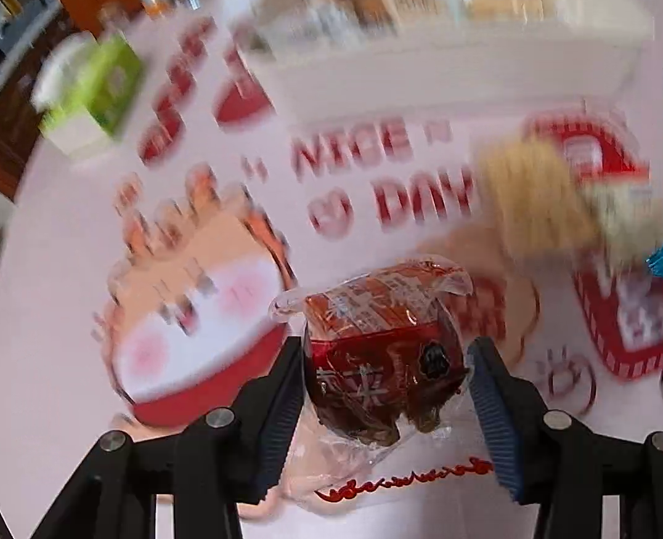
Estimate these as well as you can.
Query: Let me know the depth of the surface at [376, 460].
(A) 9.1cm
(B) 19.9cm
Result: B
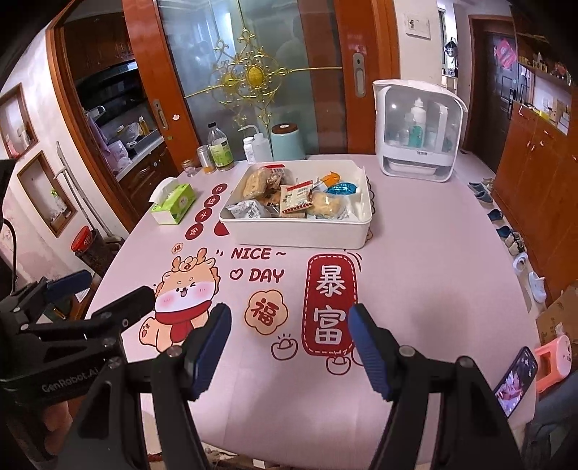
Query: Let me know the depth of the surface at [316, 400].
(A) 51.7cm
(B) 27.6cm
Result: B
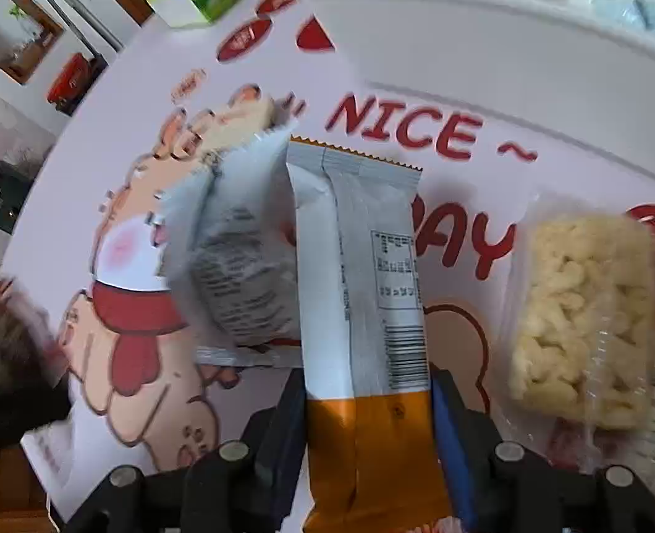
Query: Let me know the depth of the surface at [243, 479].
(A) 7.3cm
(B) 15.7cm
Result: A
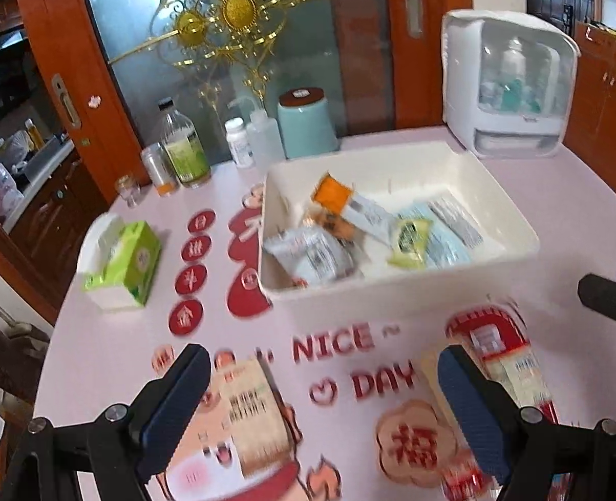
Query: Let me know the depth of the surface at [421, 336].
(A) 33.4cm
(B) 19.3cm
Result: A
